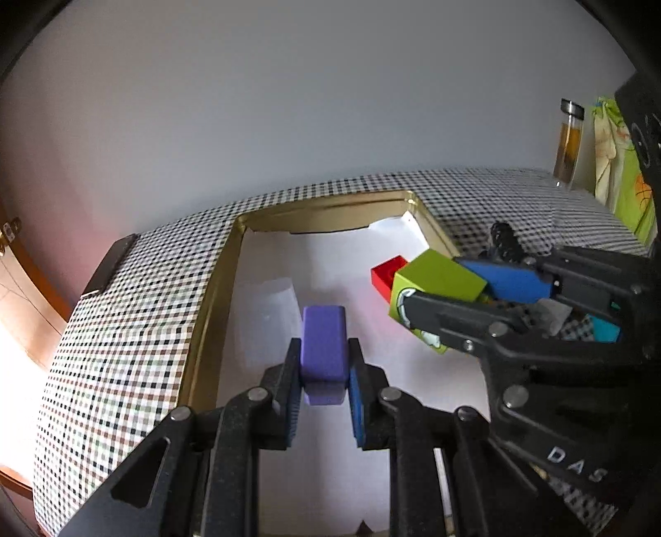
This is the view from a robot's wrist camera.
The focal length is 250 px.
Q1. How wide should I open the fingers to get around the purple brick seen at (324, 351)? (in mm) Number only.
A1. 18

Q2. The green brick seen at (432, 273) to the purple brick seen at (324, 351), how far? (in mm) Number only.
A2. 60

